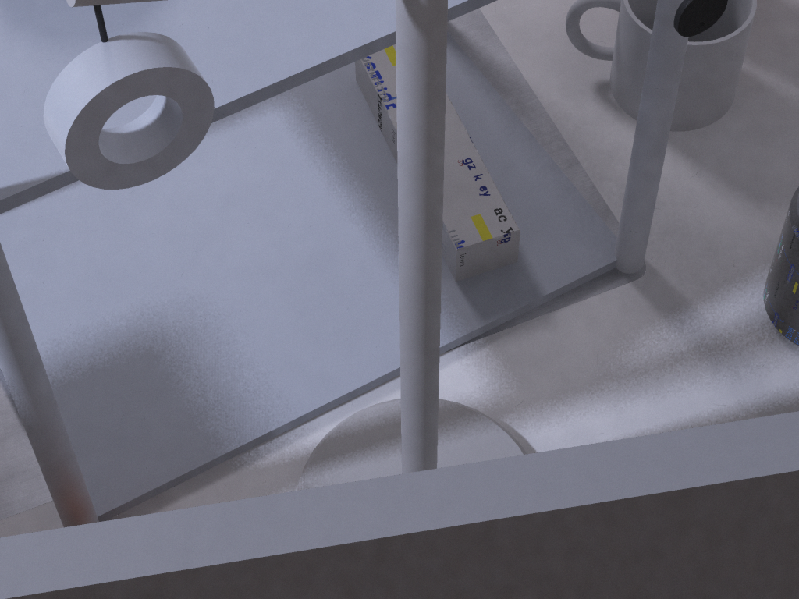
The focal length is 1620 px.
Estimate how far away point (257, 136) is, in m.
1.145
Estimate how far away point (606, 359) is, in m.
1.048
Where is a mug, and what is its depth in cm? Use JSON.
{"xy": [701, 62], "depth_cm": 109.8}
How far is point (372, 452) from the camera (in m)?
0.995
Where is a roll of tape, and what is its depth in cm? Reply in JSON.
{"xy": [115, 86], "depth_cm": 54.8}
